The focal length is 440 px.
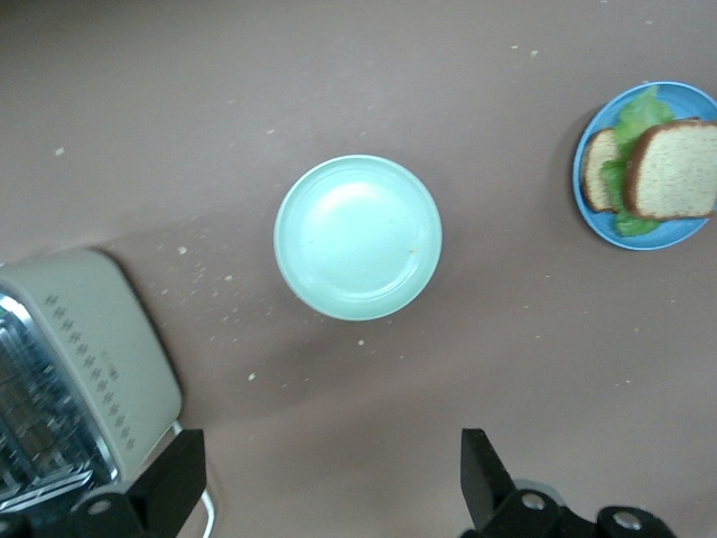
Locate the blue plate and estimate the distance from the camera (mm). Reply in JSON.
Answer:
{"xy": [640, 238], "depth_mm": 545}

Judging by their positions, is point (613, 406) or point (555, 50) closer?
point (555, 50)

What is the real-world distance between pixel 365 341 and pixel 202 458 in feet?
1.390

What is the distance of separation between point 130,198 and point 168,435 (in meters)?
0.314

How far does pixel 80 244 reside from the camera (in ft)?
1.731

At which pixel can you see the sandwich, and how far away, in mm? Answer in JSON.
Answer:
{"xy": [660, 168], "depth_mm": 470}

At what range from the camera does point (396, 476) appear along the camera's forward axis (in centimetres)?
60.9

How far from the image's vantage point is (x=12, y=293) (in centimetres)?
36.4

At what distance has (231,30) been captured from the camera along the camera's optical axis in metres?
0.490

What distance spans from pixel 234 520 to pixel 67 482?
0.940 feet

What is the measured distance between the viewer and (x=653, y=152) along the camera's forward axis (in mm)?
460

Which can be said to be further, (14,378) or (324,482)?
(324,482)

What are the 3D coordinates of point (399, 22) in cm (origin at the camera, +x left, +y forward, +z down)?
(-4.3, 49.7, -28.9)

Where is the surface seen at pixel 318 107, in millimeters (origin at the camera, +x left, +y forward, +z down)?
(51, 510, -196)

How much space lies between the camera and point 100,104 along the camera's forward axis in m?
0.498

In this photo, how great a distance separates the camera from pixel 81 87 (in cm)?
49.4

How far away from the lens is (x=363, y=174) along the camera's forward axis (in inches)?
20.34

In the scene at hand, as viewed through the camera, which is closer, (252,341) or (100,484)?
(100,484)

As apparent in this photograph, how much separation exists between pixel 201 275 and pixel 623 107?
553 mm
